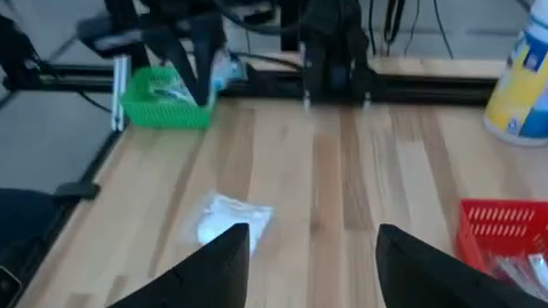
the spot at column 70, row 36 distance from lens (cm): 300.7
the spot at column 110, row 246 camera distance (cm): 45.6
farthest of the spot at column 265, row 62 and the spot at column 482, row 105: spot at column 265, row 62
far object the spot at column 431, row 242 vs the spot at column 4, row 137: spot at column 4, row 137
